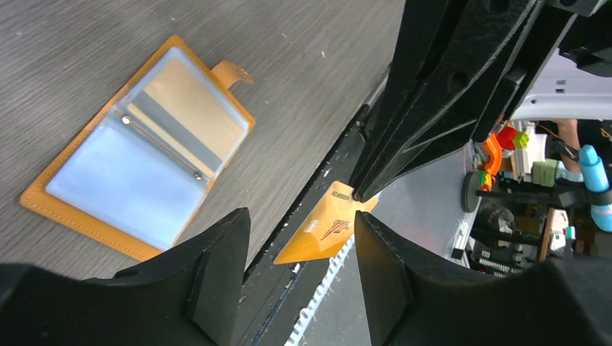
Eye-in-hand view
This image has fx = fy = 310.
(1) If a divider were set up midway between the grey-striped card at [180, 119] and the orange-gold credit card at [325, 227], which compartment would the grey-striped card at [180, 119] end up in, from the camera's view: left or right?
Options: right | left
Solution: left
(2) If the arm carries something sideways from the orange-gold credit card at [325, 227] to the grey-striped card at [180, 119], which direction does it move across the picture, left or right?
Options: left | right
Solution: left
